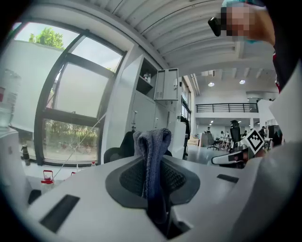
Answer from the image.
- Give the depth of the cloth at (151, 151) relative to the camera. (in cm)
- about 8.0 centimeters
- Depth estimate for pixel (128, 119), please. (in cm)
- about 54.1 centimeters
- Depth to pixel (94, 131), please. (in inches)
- about 37.5 inches
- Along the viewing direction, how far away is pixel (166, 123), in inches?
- about 38.8 inches
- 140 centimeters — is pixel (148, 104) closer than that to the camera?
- yes
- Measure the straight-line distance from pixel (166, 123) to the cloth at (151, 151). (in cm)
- about 93.5 centimeters
